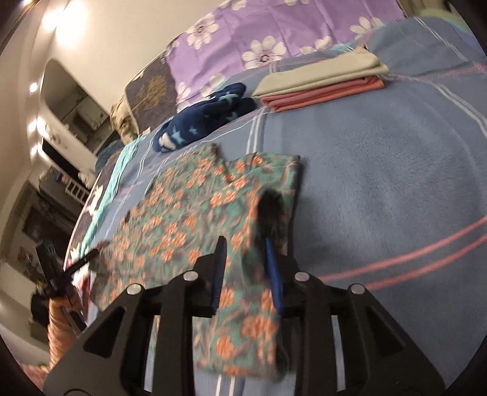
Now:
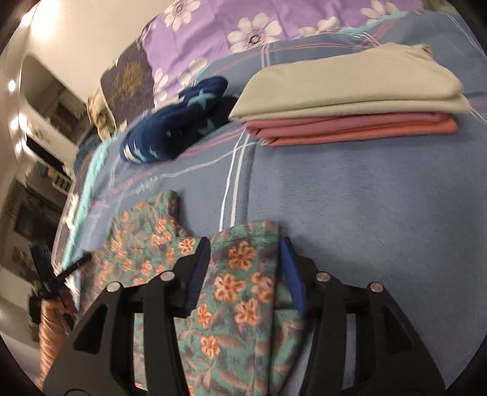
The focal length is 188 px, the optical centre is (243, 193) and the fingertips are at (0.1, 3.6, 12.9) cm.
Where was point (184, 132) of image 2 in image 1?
[217, 118]
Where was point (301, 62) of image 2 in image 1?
[298, 68]
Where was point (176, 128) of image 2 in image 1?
[211, 114]
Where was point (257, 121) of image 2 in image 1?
[268, 97]
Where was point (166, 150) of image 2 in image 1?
[205, 127]
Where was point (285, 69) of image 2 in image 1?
[284, 72]
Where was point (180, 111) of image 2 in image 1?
[213, 103]
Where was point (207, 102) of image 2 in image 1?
[232, 99]
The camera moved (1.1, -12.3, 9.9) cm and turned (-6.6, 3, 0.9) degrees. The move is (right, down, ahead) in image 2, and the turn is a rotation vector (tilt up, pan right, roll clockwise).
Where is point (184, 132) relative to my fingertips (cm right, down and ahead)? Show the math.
Same point in image 1: (217, 118)
Lens distortion: too large to triangulate
Depth by eye ≈ 29.3 cm
Right of the camera ≈ -9.8 cm
Down from the camera ≈ -10.2 cm
Offset = (right, down, depth) - fingertips = (-9.8, -10.2, 29.3) - (0.1, 3.6, 12.9) = (-9.9, -13.8, 16.4) cm
Between the fingers? no
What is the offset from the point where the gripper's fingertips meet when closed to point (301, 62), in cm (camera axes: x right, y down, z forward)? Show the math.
Same point in image 1: (298, 68)
Lens distortion: too large to triangulate
Depth by eye ≈ 16.5 cm
Right of the camera ≈ 6.6 cm
Down from the camera ≈ -14.6 cm
Offset = (right, down, depth) - fingertips = (6.6, -14.6, 16.5) - (0.1, 3.6, 12.9) = (6.5, -18.2, 3.6) cm
Between the fingers? no
